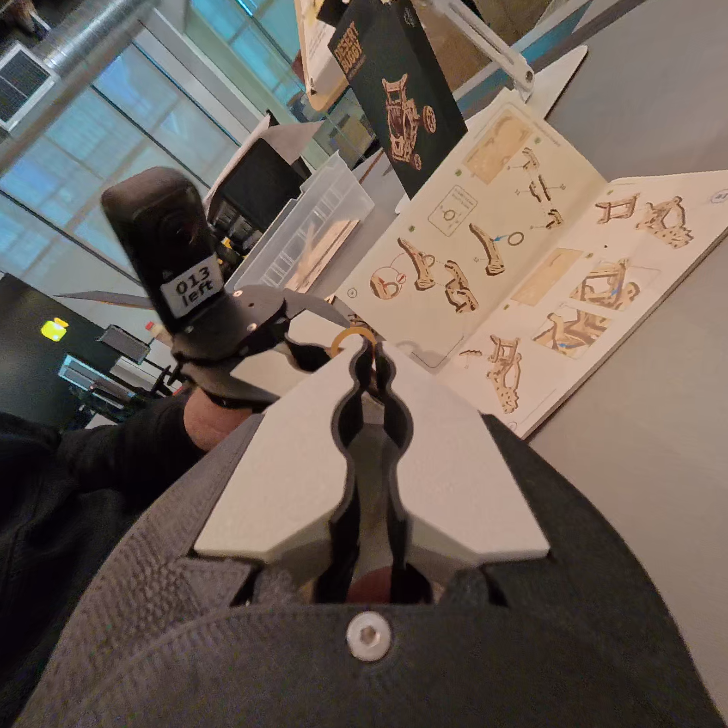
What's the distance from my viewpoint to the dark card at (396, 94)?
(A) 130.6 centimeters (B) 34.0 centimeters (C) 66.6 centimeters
B
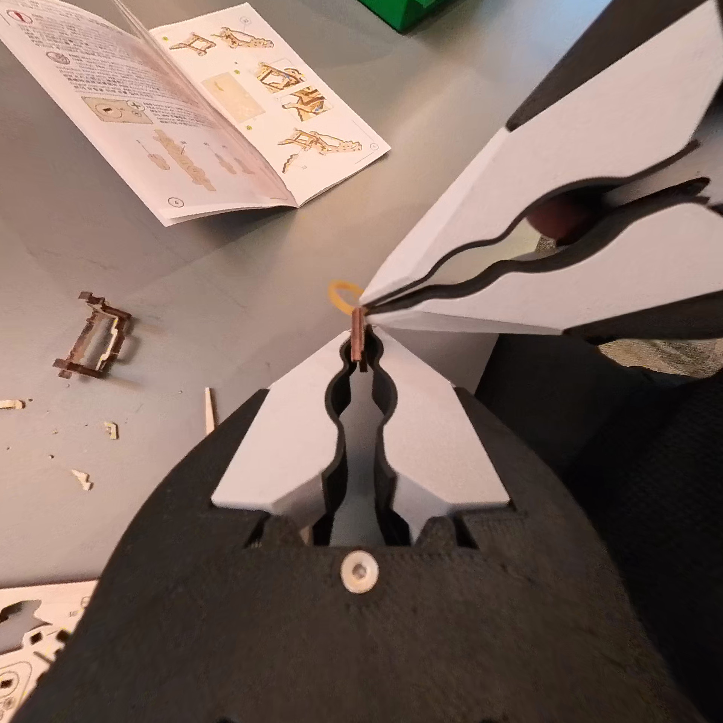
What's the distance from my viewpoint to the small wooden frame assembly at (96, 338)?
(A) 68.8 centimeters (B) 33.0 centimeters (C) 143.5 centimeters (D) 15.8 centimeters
D
